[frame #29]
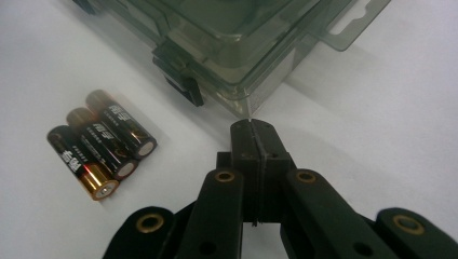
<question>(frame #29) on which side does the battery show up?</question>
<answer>Left</answer>
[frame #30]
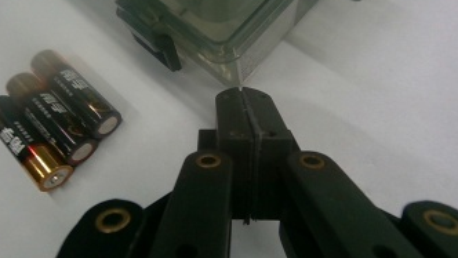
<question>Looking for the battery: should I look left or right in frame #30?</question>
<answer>Left</answer>
